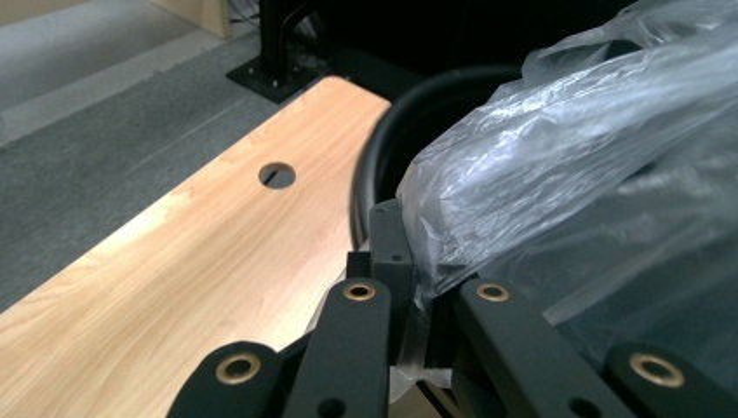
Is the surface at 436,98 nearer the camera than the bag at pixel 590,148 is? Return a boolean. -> false
